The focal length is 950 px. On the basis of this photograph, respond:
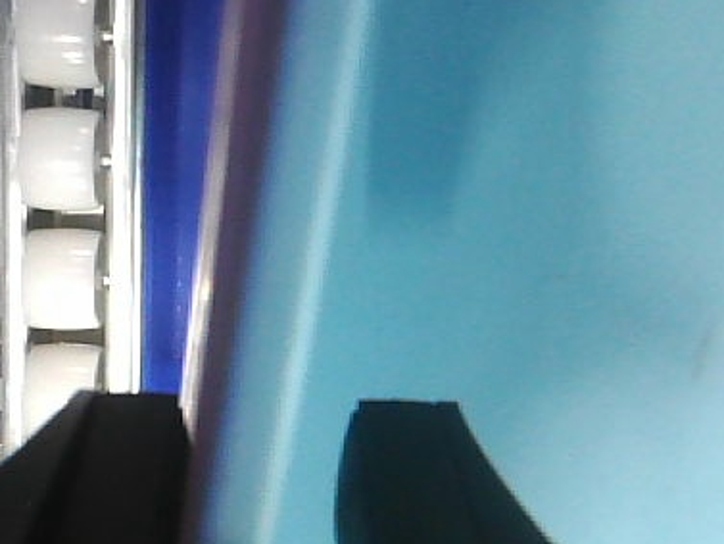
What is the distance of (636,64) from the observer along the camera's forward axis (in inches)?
6.88

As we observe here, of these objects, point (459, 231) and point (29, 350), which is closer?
point (459, 231)

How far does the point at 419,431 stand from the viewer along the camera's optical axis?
0.107 metres

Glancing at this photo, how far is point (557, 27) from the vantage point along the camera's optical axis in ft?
0.558

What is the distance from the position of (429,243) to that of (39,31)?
14.5 cm

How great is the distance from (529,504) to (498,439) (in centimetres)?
1.5

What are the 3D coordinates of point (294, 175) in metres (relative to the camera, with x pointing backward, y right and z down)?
(-0.093, -0.007, -0.010)

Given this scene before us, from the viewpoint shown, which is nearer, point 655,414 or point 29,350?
point 655,414

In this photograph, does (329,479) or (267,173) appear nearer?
(267,173)

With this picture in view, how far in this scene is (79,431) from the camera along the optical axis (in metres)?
0.103

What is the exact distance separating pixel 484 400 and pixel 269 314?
10.5cm

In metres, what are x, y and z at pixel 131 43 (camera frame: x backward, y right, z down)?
(-0.269, -0.066, -0.066)

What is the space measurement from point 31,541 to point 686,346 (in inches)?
5.41

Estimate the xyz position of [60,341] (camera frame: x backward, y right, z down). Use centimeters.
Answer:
(-27.7, -9.0, 2.1)

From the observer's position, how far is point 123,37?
0.875ft

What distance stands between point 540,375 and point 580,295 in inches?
0.68

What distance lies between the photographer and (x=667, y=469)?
0.190m

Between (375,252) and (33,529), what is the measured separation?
105 mm

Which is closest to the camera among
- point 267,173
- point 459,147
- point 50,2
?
point 267,173

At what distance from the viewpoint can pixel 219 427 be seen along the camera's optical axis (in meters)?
0.084

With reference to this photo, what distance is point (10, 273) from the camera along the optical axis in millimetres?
270

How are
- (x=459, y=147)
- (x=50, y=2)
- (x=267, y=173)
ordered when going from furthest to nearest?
(x=50, y=2), (x=459, y=147), (x=267, y=173)

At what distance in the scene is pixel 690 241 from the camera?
0.601ft
